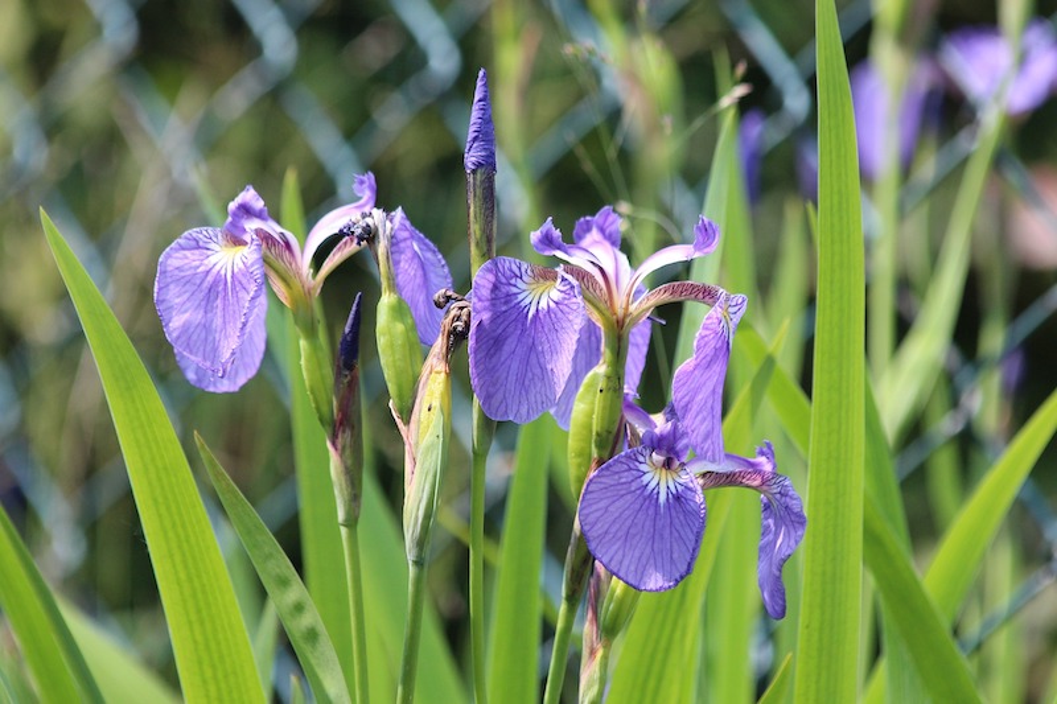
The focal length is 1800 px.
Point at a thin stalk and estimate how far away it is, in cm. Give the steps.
Position in the image: (356, 609)
Edges: (349, 523), (364, 703)
Span in pixels = √((364 − 349)² + (703 − 523)²) = 181 px
Physical span ≈ 4.9 cm
Depth = focal length × physical span ÷ span in pixels = 1800 × 4.9 ÷ 181 = 48.7 cm
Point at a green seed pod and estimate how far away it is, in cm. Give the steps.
Position in the image: (427, 449)
Edges: (414, 563), (445, 325)
Span in pixels = √((445 − 414)² + (563 − 325)²) = 240 px
Physical span ≈ 6.4 cm
Depth = focal length × physical span ÷ span in pixels = 1800 × 6.4 ÷ 240 = 48.0 cm
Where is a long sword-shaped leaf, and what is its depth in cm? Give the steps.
Position in the image: (521, 572)
Edges: (510, 702), (534, 422)
Span in pixels = √((534 − 510)² + (702 − 422)²) = 281 px
Physical span ≈ 9.5 cm
Depth = focal length × physical span ÷ span in pixels = 1800 × 9.5 ÷ 281 = 60.9 cm
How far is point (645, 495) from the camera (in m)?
0.466
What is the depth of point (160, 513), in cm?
48.9
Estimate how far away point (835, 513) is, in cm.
49.1
